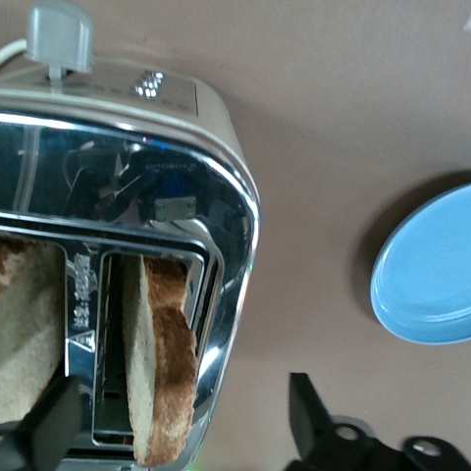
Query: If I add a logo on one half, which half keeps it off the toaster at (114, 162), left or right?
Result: right
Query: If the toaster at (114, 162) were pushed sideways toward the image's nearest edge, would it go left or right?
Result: left
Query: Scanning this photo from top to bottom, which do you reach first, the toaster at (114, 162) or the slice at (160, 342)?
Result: the toaster
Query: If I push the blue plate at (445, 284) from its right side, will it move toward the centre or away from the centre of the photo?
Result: toward the centre
